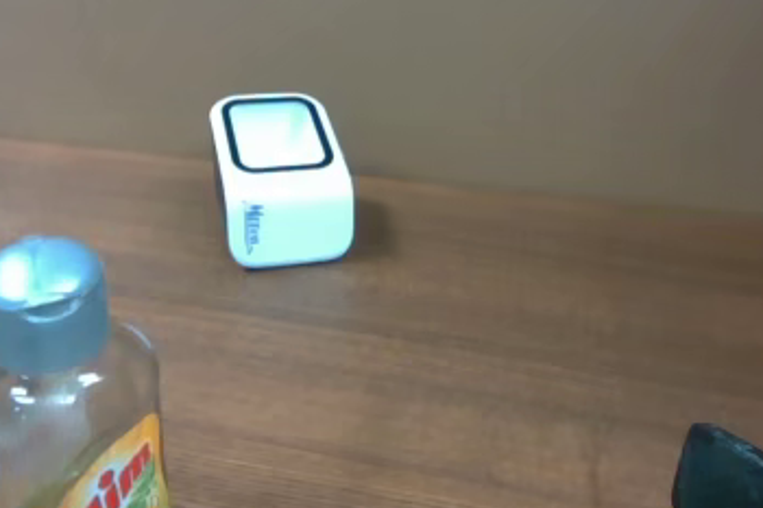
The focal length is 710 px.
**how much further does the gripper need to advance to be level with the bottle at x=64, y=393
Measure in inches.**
3.0 in.

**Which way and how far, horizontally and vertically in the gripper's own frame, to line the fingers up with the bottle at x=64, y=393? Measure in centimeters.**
Left 7.2 cm, then down 5.3 cm.

